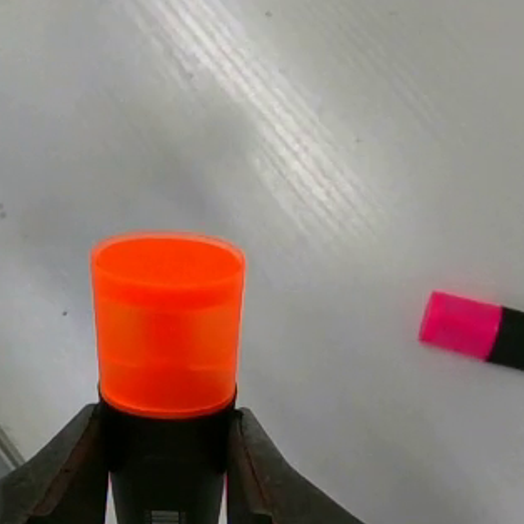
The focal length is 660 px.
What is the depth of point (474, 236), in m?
0.316
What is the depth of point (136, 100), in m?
0.350
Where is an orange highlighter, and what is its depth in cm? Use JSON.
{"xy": [166, 287], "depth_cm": 11.2}
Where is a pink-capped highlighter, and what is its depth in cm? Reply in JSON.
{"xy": [488, 332], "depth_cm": 30.5}
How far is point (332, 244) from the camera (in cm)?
33.3
